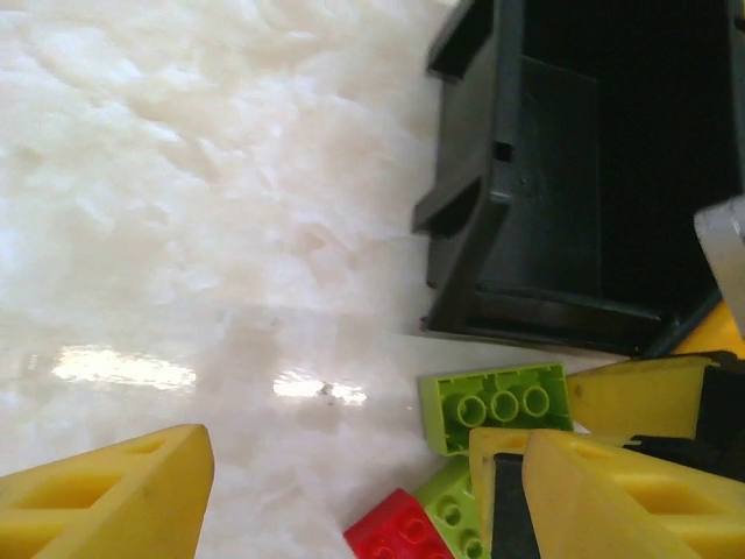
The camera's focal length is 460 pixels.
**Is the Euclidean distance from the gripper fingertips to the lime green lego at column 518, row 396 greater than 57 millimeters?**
yes

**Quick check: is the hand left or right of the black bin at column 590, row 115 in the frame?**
left

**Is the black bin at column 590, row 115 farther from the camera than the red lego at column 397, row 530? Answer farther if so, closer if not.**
farther

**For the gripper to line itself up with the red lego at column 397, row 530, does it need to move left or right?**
right

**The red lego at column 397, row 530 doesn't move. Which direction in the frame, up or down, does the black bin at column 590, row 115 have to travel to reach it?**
down

